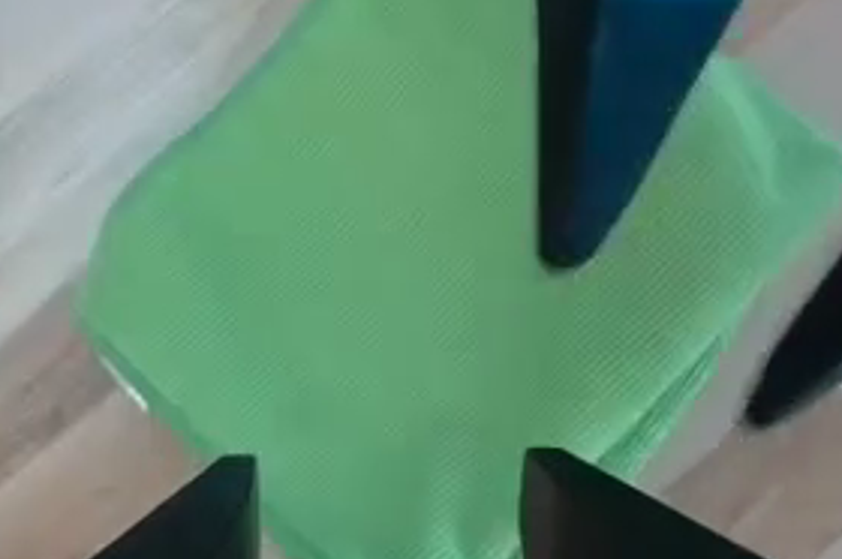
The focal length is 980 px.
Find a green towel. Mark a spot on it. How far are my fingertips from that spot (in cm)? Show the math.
Where the fingertips would meet: pixel (385, 496), depth: about 11.0 cm
Green towel: pixel (329, 314), depth: about 29.4 cm
Ahead = object depth - fingertip depth = 29.4 - 11.0 = 18.4 cm
Right of the fingertips: about 0.0 cm
Down from the fingertips: about -2.3 cm
Total distance = sqrt(ahead^2 + right^2 + down^2) = sqrt(18.4^2 + 0.0^2 + (-2.3)^2) = 18.5 cm
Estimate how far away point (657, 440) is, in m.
0.288
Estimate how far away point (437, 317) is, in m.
0.294
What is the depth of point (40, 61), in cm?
30.4
